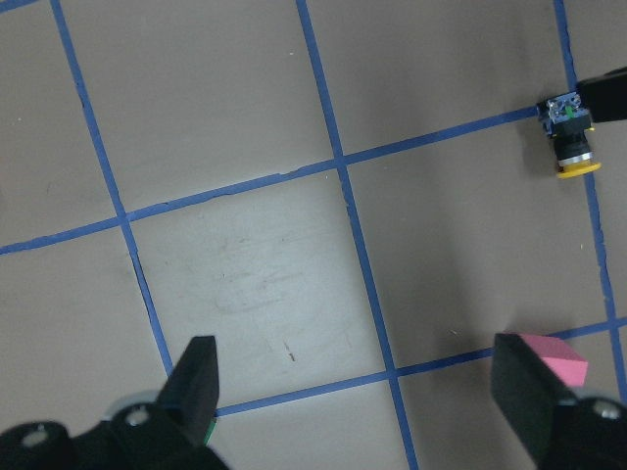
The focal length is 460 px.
Q: Quick one: the point at 563,364 nearer the lens than the point at 224,410?
A: yep
Q: Let me check the distance from the point at 584,147 to the point at 453,337.
A: 22.8 cm
Q: What's the range from the camera to the point at 8,218?
A: 49.0 cm
Q: Is the point at 567,129 less than 65 cm from the camera?
A: yep
Q: does the camera sit more than 36 cm from the point at 453,337
A: yep
Q: Find the depth of the point at 551,96.
A: 45.1 cm
Q: So how far is the point at 563,364 from the point at 8,218?
A: 58.3 cm
